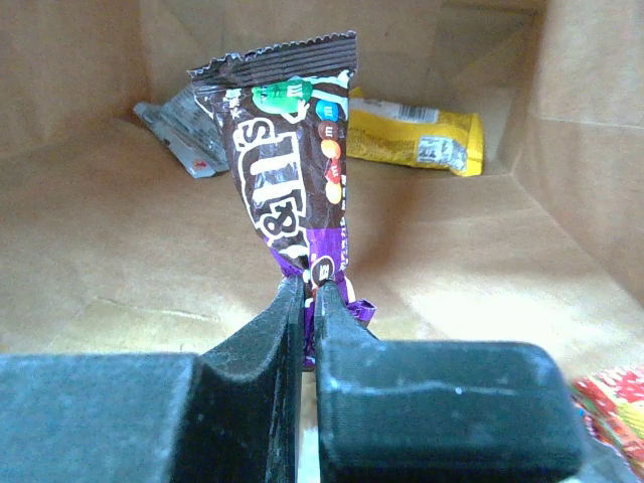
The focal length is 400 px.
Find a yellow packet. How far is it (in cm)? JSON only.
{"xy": [415, 136], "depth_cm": 30.9}
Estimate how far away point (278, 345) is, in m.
0.082
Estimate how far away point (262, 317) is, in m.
0.103
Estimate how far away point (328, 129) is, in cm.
13.6
